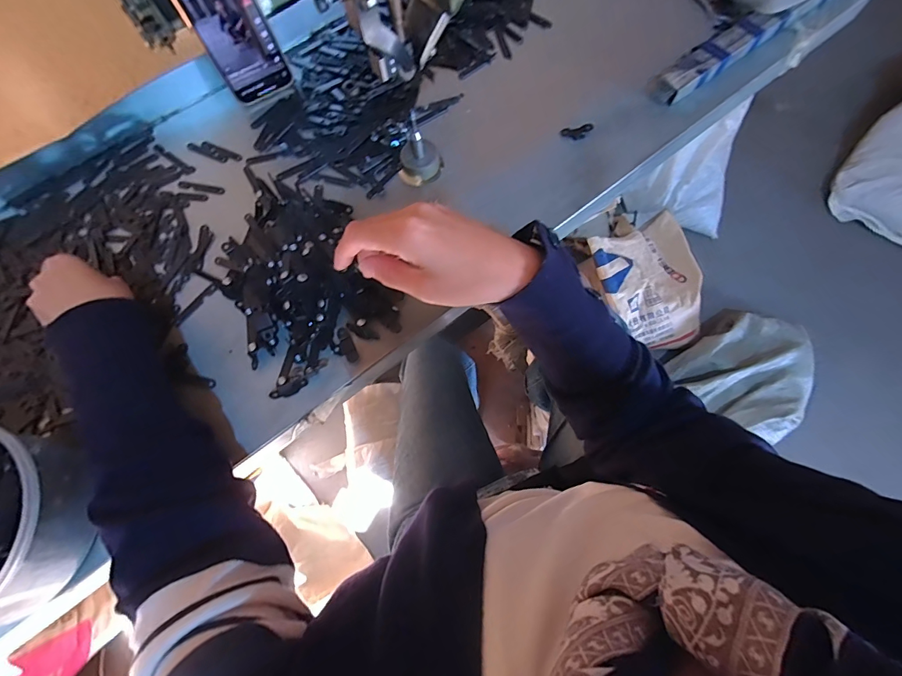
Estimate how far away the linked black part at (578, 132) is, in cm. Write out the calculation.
Opposite edges: (559, 135), (594, 128)
Actual size ≈ 3.8 cm
Size in pixels = sqrt((594 - 559)^2 + (135 - 128)^2) = 36 px
Focal length ≈ 410 px
Depth = focal length * actual size / size in pixels = 410 * 3.8 / 36 = 43.3 cm
